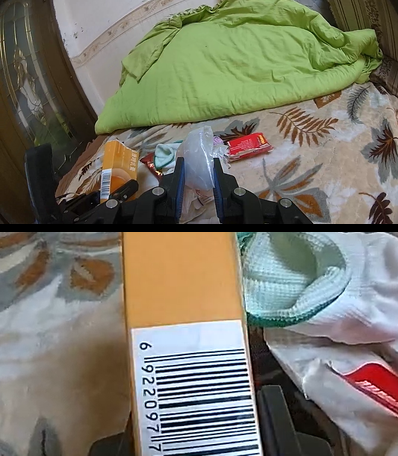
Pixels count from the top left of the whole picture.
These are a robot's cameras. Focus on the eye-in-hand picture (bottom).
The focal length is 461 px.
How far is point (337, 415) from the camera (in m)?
0.170
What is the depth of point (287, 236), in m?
0.189
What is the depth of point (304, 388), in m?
0.184
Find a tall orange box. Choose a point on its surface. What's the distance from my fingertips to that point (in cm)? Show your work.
Where the fingertips would meet: at (209, 402), depth ≈ 13.1 cm
Tall orange box: at (191, 321), depth ≈ 9.3 cm
Ahead = object depth - fingertip depth = 9.3 - 13.1 = -3.8 cm
Right of the fingertips ≈ -0.4 cm
Down from the fingertips ≈ -2.7 cm
Distance = √(ahead² + right² + down²) = √((-3.8)² + (-0.4)² + (-2.7)²) = 4.7 cm
